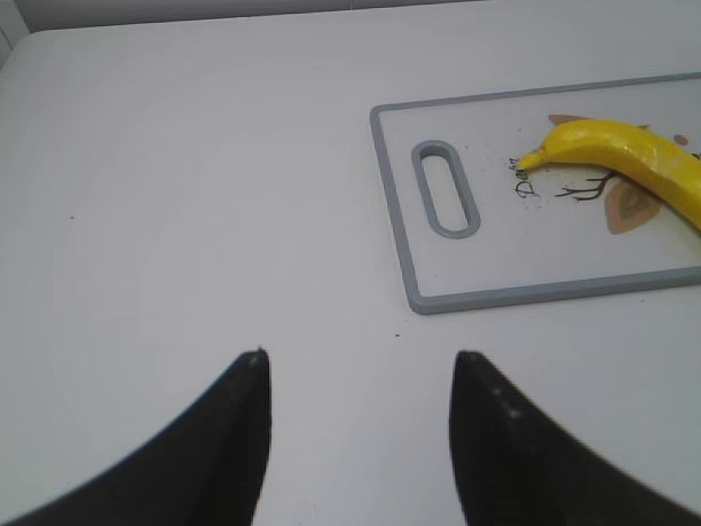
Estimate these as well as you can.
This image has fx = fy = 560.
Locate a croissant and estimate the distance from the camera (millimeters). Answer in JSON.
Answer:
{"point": null, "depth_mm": null}
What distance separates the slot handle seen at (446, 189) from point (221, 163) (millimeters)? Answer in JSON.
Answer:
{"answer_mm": 196}
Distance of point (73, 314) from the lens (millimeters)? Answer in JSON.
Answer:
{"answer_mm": 403}
